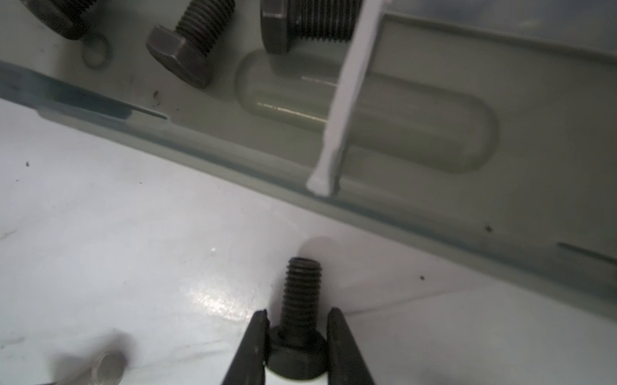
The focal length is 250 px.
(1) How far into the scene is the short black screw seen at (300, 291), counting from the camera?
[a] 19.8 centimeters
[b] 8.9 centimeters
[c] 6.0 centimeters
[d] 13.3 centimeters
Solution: [b] 8.9 centimeters
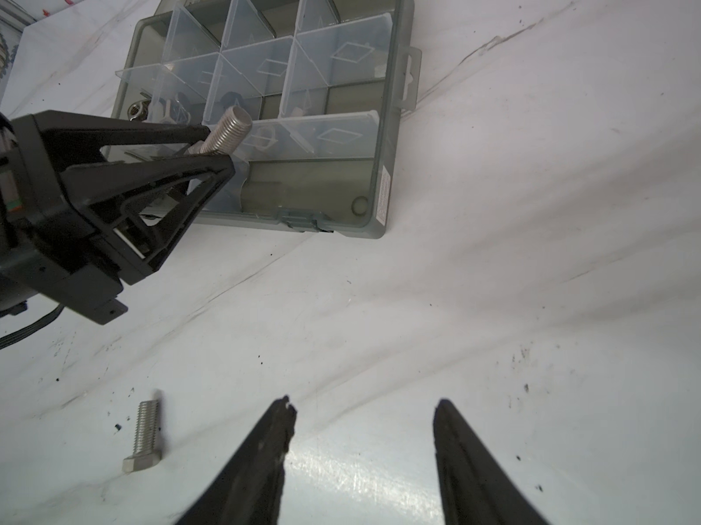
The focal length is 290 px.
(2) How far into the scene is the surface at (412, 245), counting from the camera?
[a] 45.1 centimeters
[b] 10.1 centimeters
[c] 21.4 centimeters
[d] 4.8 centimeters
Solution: [c] 21.4 centimeters
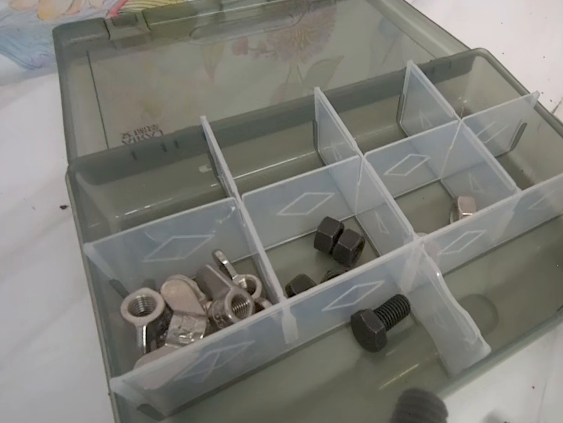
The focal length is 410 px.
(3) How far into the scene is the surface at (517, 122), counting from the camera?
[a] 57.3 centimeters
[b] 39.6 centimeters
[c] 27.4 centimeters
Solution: [c] 27.4 centimeters
